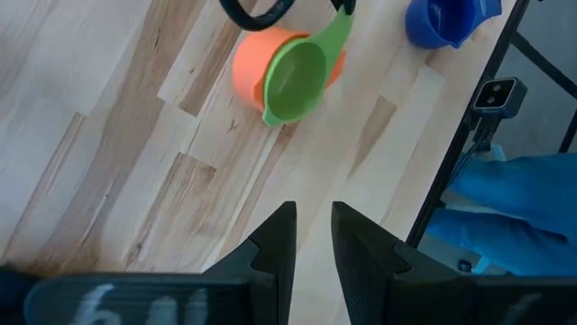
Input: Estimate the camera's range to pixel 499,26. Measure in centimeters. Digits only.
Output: 42
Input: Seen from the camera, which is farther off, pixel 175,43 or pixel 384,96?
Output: pixel 384,96
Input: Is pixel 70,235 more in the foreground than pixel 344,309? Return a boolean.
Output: True
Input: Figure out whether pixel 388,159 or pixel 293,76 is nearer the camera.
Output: pixel 293,76
